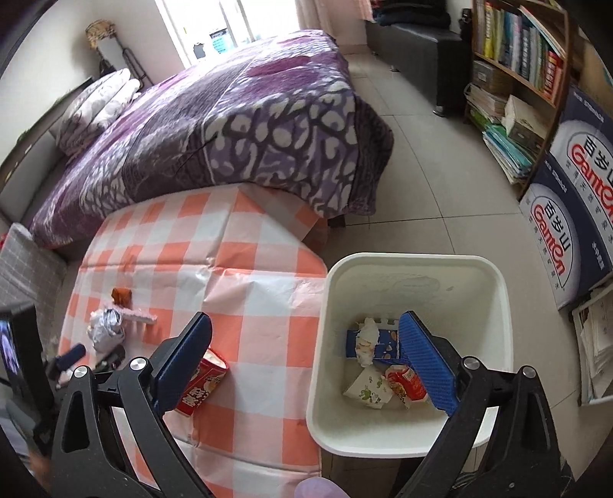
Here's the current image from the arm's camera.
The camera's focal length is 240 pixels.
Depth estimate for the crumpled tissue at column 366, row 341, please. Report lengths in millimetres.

Depth: 391 mm.

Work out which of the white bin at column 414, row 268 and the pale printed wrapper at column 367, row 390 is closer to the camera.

That would be the white bin.

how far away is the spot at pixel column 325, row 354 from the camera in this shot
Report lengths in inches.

Around 8.9 in.

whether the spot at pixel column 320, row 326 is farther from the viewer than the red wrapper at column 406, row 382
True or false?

false

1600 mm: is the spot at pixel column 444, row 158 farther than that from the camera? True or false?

false

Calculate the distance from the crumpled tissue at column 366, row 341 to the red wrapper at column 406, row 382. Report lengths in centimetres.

They're about 11.2 cm apart.

